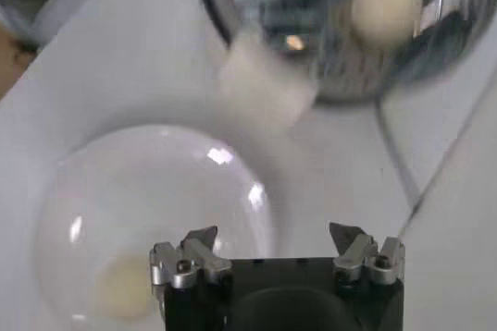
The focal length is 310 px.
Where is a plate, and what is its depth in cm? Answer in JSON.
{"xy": [156, 182], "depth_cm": 42.2}
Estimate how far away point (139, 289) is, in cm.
41.9
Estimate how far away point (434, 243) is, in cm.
53.7
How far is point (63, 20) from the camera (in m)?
0.846
